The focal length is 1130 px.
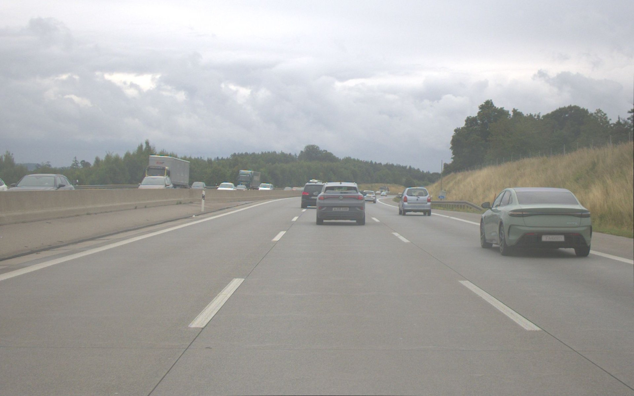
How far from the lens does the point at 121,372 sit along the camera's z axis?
901cm

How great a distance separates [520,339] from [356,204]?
29040mm

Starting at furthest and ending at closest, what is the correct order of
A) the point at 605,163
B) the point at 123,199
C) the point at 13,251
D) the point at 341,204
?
the point at 605,163, the point at 123,199, the point at 341,204, the point at 13,251

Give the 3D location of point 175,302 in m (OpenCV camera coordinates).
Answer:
(-1.74, 1.35, 14.20)

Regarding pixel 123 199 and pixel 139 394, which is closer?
pixel 139 394

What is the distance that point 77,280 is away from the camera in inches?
675

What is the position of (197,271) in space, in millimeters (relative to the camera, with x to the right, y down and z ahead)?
(-1966, 1288, 18948)

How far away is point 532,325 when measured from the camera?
12.2 m

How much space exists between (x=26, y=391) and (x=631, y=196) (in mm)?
44916

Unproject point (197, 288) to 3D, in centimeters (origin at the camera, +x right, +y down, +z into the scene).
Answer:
(-166, 133, 1596)

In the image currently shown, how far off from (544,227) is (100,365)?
1420 centimetres

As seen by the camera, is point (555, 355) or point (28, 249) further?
point (28, 249)

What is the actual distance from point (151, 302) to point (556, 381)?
6.86 m

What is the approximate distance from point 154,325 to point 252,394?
410 cm

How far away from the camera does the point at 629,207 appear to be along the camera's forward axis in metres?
49.6

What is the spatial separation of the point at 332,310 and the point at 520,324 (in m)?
2.34

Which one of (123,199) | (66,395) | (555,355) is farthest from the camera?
(123,199)

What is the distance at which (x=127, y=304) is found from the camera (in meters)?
14.0

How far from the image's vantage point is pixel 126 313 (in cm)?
1295

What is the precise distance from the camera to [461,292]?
15.8 meters

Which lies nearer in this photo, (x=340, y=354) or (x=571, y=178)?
(x=340, y=354)

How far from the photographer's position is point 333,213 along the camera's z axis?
40226 millimetres

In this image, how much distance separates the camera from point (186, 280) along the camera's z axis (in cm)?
1739
